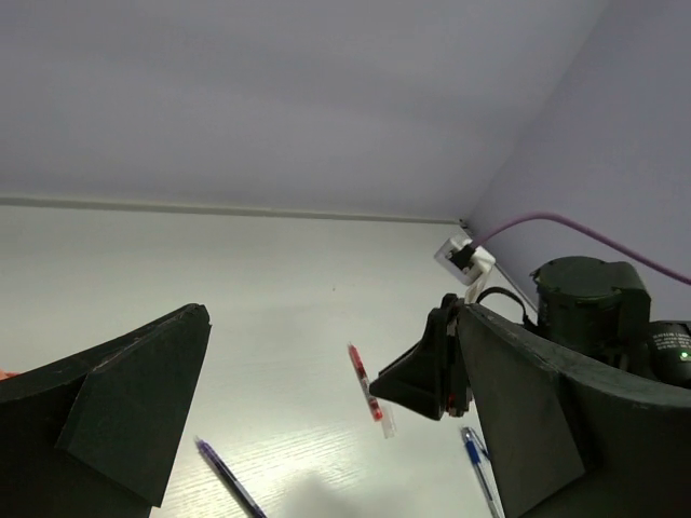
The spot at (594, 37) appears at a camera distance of 33.2 inches.
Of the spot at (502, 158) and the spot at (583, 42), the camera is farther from the spot at (502, 158).
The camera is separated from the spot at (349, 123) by 30.4 inches.
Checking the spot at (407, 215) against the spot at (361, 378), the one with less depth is the spot at (361, 378).
